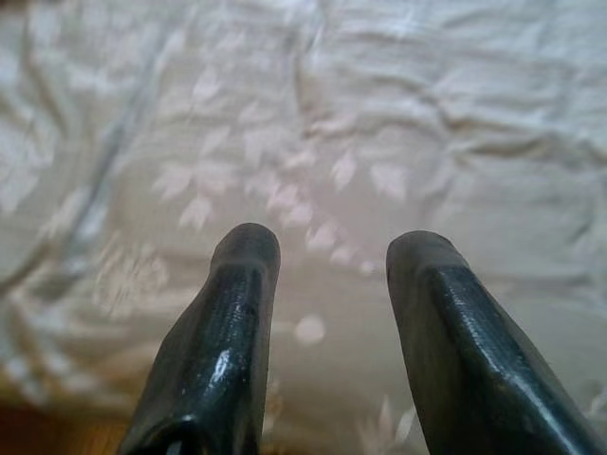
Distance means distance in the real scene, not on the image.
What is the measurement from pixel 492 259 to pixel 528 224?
50 mm

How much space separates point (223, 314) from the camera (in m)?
0.062

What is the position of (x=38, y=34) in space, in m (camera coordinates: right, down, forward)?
(-0.271, -0.200, 0.385)

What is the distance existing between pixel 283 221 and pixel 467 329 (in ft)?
0.865

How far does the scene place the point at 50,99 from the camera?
1.169 ft

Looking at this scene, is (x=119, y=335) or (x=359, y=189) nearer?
(x=119, y=335)

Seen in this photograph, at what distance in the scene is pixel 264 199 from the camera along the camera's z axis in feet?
1.074

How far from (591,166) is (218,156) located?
0.346 meters

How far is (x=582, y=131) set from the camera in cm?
36.4

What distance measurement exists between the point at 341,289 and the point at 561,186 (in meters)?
0.227

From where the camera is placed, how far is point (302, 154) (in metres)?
0.347

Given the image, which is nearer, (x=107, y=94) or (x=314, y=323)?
(x=314, y=323)

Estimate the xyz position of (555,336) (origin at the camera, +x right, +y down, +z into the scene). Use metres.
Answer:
(0.195, 0.083, 0.288)

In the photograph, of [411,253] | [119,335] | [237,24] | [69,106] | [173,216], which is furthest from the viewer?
[237,24]

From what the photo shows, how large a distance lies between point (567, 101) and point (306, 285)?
329 mm

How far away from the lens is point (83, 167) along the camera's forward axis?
0.332 metres

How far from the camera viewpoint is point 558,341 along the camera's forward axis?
0.287 metres

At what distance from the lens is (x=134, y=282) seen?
0.976 feet

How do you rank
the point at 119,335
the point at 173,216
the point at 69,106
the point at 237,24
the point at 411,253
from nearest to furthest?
the point at 411,253 < the point at 119,335 < the point at 173,216 < the point at 69,106 < the point at 237,24

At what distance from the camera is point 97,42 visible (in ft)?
1.269

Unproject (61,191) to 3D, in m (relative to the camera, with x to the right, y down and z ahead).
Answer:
(-0.207, -0.032, 0.322)

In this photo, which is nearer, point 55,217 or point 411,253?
point 411,253

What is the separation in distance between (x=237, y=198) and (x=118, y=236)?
10.2cm
